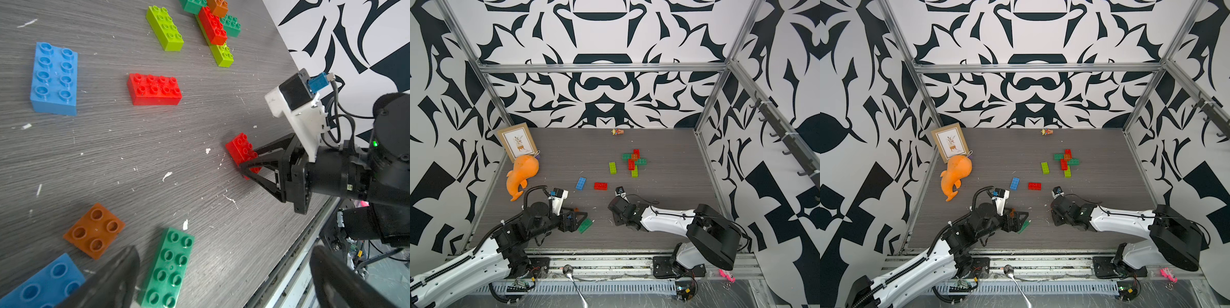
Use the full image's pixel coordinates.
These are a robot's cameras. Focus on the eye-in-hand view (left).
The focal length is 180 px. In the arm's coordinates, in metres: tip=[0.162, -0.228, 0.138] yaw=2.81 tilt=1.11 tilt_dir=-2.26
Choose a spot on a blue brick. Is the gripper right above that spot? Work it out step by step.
Blue brick: pixel (31, 290)
Spot straight below the gripper: (157, 261)
Offset right in the picture: about -0.081 m
Offset up in the picture: about -0.016 m
Picture right, in the arm's axes = (cos(yaw), sin(yaw)) = (cos(2.81), sin(2.81)) = (-0.946, 0.326)
Picture up, in the arm's axes = (-sin(yaw), cos(yaw)) = (-0.326, -0.946)
Move = offset right * picture right + offset up * picture up = -0.081 * (-0.946, 0.326) + (-0.016) * (-0.326, -0.946) = (0.082, -0.011) m
Goal = tip + move = (0.162, -0.228) + (0.082, -0.011) = (0.244, -0.239) m
Length of the move = sqrt(0.082^2 + (-0.011)^2) = 0.083 m
Lined up (within 0.02 m)? 0.083 >= 0.02, so no
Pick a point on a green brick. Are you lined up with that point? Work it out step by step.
Green brick: pixel (167, 269)
Spot straight below the gripper: (157, 261)
Offset right in the picture: about 0.010 m
Offset up in the picture: about -0.006 m
Picture right, in the arm's axes = (cos(yaw), sin(yaw)) = (cos(2.81), sin(2.81)) = (-0.946, 0.326)
Picture up, in the arm's axes = (-sin(yaw), cos(yaw)) = (-0.326, -0.946)
Move = offset right * picture right + offset up * picture up = 0.010 * (-0.946, 0.326) + (-0.006) * (-0.326, -0.946) = (-0.008, 0.009) m
Goal = tip + move = (0.162, -0.228) + (-0.008, 0.009) = (0.154, -0.219) m
Length of the move = sqrt((-0.008)^2 + 0.009^2) = 0.012 m
Lined up (within 0.02 m)? 0.012 < 0.02, so yes
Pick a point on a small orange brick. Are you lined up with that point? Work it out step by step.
Small orange brick: pixel (94, 231)
Spot straight below the gripper: (157, 261)
Offset right in the picture: about -0.057 m
Offset up in the picture: about 0.021 m
Picture right, in the arm's axes = (cos(yaw), sin(yaw)) = (cos(2.81), sin(2.81)) = (-0.946, 0.326)
Picture up, in the arm's axes = (-sin(yaw), cos(yaw)) = (-0.326, -0.946)
Move = offset right * picture right + offset up * picture up = -0.057 * (-0.946, 0.326) + 0.021 * (-0.326, -0.946) = (0.047, -0.038) m
Goal = tip + move = (0.162, -0.228) + (0.047, -0.038) = (0.209, -0.266) m
Length of the move = sqrt(0.047^2 + (-0.038)^2) = 0.060 m
Lined up (within 0.02 m)? 0.060 >= 0.02, so no
